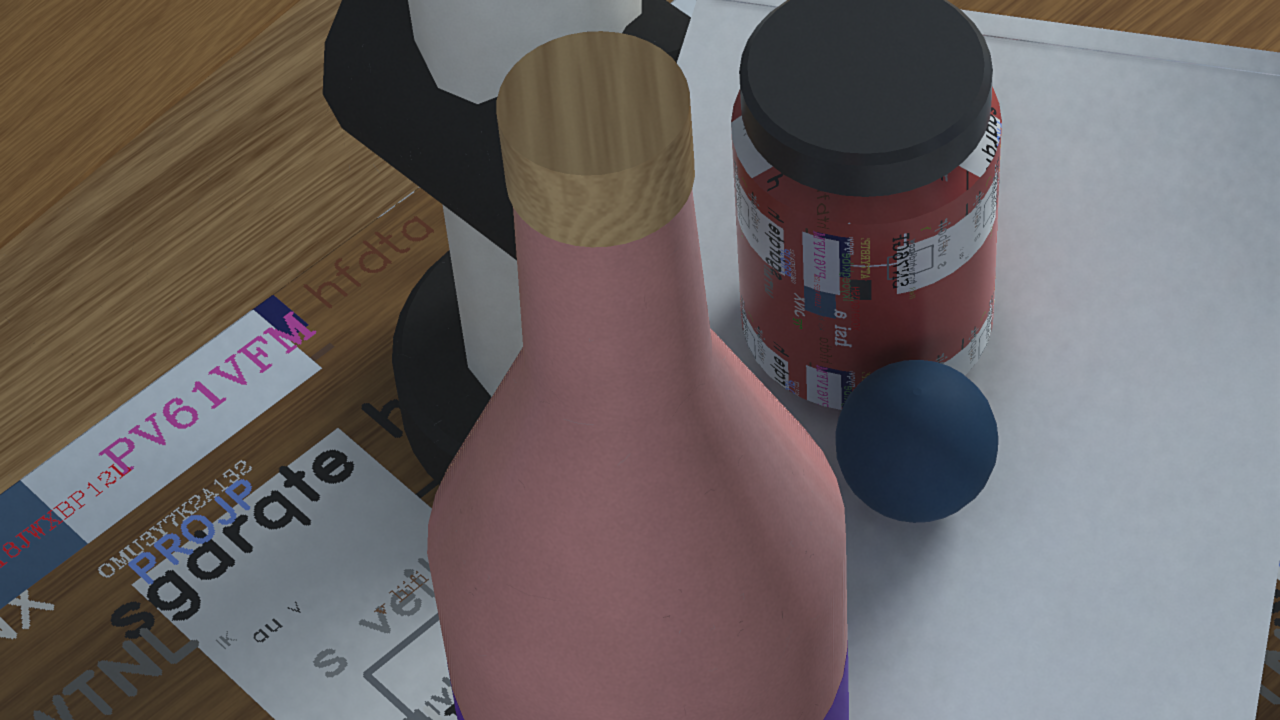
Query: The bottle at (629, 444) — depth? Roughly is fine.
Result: 2 ft
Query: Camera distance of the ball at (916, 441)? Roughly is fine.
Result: 3 ft
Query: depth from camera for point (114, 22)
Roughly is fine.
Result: 8 ft
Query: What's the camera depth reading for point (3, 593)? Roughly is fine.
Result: 4 ft
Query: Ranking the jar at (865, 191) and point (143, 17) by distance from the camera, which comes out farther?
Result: point (143, 17)
